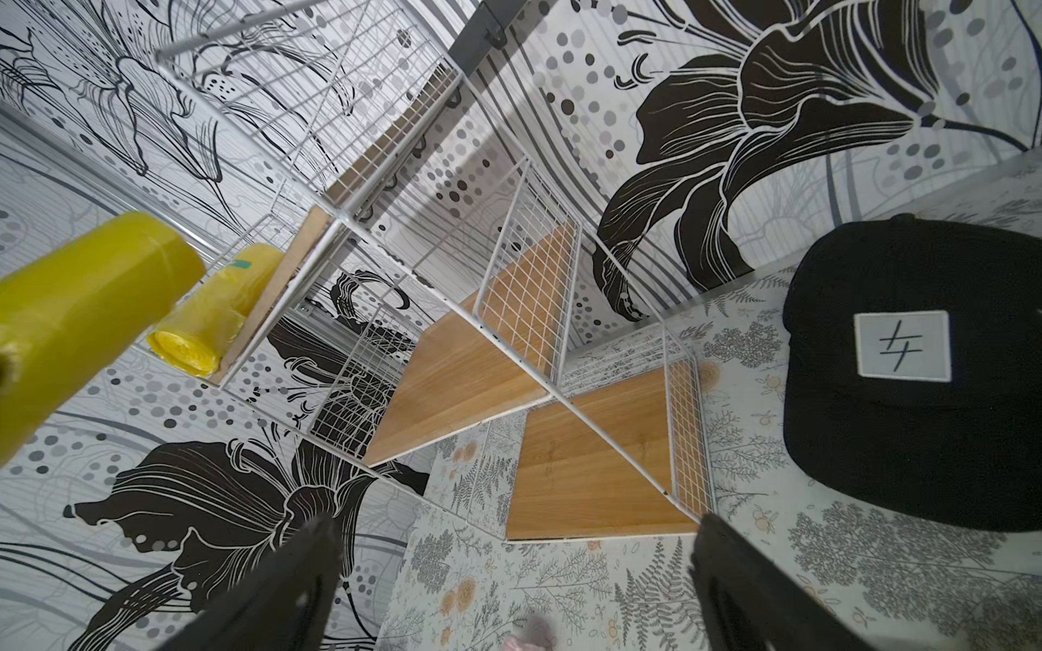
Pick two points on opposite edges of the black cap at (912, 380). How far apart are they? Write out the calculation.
Real span ≈ 20.9 cm
Edge pixels: (912, 217), (912, 514)
Span in the image = 514 - 217 = 297 px
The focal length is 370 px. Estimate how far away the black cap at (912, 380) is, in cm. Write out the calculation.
Depth = focal length · real span / span in the image = 370 · 20.9 / 297 = 26.0 cm
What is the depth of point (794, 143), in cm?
39.3
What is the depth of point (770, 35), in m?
0.340
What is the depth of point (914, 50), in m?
0.325
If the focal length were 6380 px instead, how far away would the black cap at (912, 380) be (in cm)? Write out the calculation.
Depth = focal length · real span / span in the image = 6380 · 20.9 / 297 = 449.0 cm
